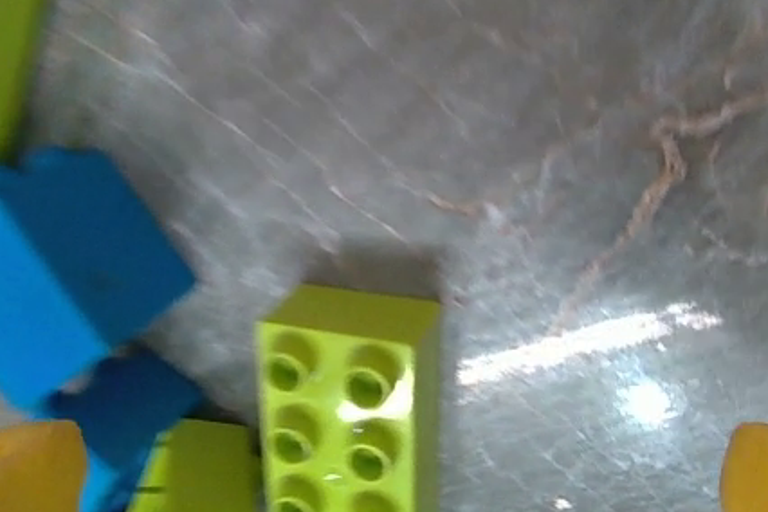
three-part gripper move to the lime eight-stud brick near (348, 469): Left: 0.4 in, down: 1.3 in and forward: 1.2 in.
